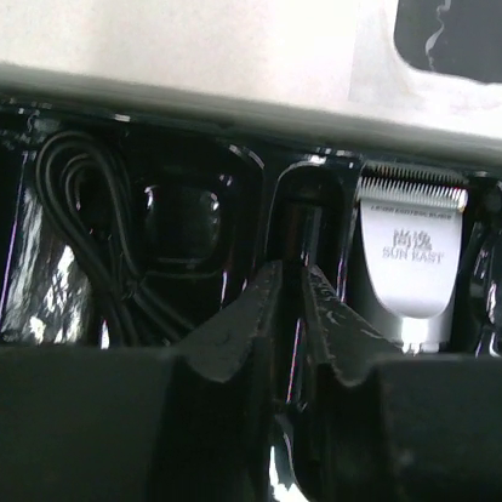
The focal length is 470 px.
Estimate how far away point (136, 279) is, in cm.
15.1
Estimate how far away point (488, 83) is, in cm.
14.9
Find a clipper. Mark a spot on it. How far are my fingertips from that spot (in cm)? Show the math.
Where the fingertips would meet: at (290, 277), depth ≈ 14.9 cm
Clipper: at (411, 205), depth ≈ 17.1 cm
Ahead = object depth − fingertip depth = 17.1 − 14.9 = 2.2 cm
Right of the fingertips ≈ 4.4 cm
Down from the fingertips ≈ -2.3 cm
Distance = √(ahead² + right² + down²) = √(2.2² + 4.4² + (-2.3)²) = 5.4 cm
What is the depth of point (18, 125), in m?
0.150
